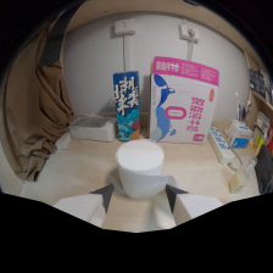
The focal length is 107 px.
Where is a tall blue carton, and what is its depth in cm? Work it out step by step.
Position in the image: (127, 105)
Endpoints: (116, 106), (140, 105)
Size in pixels = √((140 - 116)² + (106 - 105)²) = 24 px
Real size ≈ 6.9 cm
Depth = focal length × real size / size in pixels = 107 × 6.9 / 24 = 30.8 cm
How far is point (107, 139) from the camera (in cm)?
37.8
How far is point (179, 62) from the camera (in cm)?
21.6
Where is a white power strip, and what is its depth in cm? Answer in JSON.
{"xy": [221, 146], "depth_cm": 28.9}
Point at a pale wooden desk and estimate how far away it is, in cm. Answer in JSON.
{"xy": [73, 173], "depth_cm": 25.9}
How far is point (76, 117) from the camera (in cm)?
51.5
